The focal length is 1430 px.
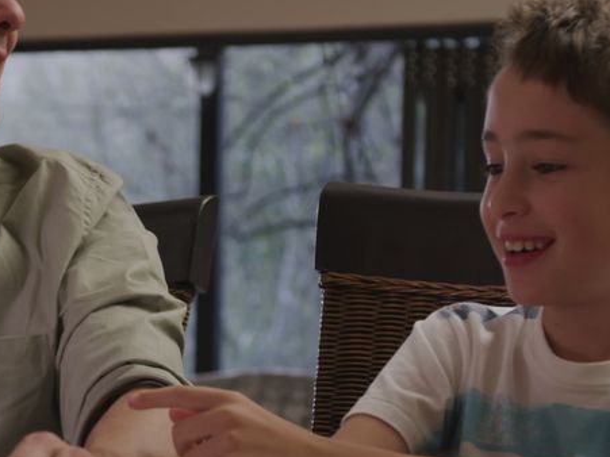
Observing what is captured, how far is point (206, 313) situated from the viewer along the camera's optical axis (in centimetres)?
536

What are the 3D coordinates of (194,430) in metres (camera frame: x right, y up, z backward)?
(-0.07, -0.14, -0.96)

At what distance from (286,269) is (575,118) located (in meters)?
4.11

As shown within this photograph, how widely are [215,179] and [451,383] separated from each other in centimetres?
413

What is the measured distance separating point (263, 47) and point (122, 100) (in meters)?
0.58

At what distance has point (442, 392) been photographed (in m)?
1.30

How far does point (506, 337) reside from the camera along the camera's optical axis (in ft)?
4.33

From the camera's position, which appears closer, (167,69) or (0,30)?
(0,30)

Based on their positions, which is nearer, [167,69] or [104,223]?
[104,223]

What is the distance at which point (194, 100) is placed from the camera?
5.46 m

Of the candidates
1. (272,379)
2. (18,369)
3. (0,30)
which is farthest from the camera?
(272,379)

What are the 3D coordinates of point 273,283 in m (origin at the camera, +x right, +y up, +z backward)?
(-0.12, -0.20, -5.36)

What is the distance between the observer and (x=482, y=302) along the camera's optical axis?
1451 millimetres

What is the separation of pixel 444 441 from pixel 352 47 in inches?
161

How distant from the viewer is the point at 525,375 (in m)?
1.28

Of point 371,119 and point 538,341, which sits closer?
point 538,341

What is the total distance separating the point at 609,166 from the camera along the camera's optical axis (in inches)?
49.1

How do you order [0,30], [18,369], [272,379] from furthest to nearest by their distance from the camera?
[272,379] → [0,30] → [18,369]

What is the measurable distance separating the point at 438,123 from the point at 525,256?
3.94 metres

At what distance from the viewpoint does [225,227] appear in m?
5.40

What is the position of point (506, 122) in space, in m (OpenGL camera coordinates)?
(0.17, 0.09, -1.27)

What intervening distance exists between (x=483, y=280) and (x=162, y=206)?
346 mm

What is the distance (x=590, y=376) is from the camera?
1.23m
